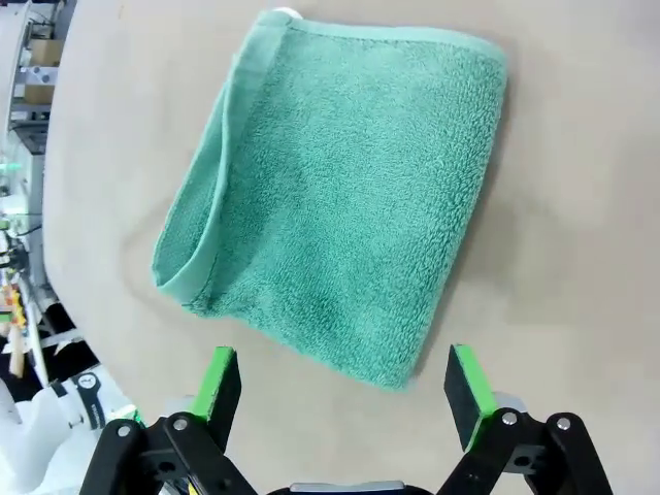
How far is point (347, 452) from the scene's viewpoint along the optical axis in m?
0.242

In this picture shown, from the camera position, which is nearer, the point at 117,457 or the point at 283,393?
the point at 117,457

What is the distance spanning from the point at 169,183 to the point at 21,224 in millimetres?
1488

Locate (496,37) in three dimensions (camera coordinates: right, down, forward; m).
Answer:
(0.083, -0.109, 0.153)

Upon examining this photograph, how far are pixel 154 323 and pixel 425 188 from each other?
31.2 centimetres

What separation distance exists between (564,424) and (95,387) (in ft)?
2.550

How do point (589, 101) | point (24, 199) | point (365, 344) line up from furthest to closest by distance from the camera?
point (24, 199), point (365, 344), point (589, 101)

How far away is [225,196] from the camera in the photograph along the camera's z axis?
0.238 meters

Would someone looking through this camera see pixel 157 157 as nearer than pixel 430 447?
No

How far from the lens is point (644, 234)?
130 millimetres

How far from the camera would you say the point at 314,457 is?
0.261 metres

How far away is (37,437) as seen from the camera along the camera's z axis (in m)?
0.472

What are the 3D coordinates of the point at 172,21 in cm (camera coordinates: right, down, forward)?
(-14.9, -22.0, 28.2)

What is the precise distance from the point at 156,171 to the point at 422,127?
253mm

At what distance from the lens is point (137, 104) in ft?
1.066

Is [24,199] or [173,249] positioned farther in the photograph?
[24,199]

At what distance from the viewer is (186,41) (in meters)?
0.274

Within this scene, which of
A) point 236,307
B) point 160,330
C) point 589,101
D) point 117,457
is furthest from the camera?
point 160,330

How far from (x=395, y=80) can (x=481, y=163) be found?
6.0 centimetres

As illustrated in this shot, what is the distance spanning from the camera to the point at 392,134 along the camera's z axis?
0.584 ft

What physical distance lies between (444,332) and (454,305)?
1.6 cm

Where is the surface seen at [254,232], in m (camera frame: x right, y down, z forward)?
(-0.049, -0.014, 0.236)

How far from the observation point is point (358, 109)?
0.616 feet
